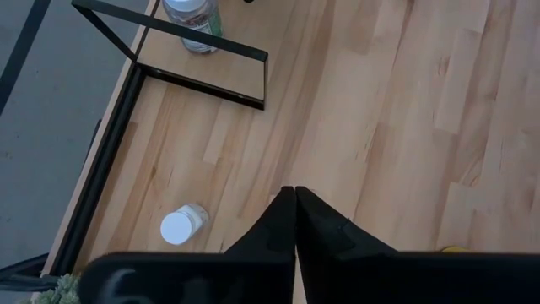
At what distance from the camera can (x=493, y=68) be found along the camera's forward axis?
46.7cm

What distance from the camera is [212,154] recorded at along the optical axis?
431 millimetres

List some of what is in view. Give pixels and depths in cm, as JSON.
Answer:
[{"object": "white-capped bottle", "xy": [182, 224], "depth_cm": 33.6}]

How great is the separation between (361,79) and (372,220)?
0.757ft

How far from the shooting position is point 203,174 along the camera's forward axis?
427 mm

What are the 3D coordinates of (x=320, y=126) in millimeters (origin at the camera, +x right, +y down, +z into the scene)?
(79, -46, 443)

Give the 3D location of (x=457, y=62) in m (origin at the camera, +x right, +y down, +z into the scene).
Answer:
(0.321, -0.159, 0.466)

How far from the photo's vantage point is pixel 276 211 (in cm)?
8.1

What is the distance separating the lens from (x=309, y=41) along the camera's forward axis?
459mm

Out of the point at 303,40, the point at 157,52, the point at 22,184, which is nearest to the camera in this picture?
the point at 157,52

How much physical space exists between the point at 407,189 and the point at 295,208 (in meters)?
0.411

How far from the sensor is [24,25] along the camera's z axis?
1.298 m

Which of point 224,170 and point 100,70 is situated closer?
point 224,170

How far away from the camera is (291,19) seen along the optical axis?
0.461m

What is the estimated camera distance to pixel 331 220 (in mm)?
76

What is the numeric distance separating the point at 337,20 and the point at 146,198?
1.408 ft

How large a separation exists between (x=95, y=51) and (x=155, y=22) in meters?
1.322

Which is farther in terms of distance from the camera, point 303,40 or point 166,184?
point 303,40
